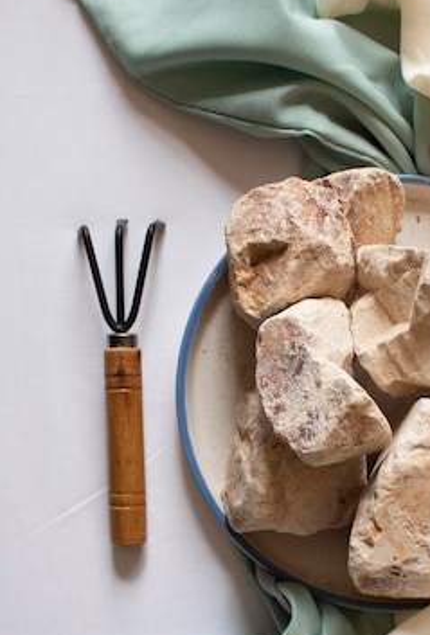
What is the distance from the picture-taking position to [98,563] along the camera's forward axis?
36.9 inches

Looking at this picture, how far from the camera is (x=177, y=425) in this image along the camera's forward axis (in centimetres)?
94

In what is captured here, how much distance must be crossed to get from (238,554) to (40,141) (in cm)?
42

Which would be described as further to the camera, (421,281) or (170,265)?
(170,265)

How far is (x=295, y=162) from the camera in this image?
0.97m

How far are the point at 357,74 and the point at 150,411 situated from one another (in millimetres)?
346

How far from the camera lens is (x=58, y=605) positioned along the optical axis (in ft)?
3.07

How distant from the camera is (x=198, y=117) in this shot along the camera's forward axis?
0.98m

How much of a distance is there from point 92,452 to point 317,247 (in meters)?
0.29

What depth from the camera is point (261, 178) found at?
38.3 inches

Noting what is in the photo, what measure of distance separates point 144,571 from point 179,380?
178 millimetres

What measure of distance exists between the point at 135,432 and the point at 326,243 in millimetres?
245

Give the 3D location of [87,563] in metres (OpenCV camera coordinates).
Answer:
(-0.11, 0.22, 0.94)

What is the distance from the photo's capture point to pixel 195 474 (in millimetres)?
901

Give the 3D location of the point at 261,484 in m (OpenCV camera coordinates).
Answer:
(0.04, 0.13, 0.81)

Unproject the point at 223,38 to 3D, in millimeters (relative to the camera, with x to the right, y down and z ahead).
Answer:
(8, -241, 934)

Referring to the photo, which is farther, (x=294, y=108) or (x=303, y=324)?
(x=294, y=108)

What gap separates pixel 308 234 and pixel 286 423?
0.49 ft

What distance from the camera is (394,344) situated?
804mm

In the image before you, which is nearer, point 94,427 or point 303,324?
point 303,324

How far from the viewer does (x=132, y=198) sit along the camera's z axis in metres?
0.97
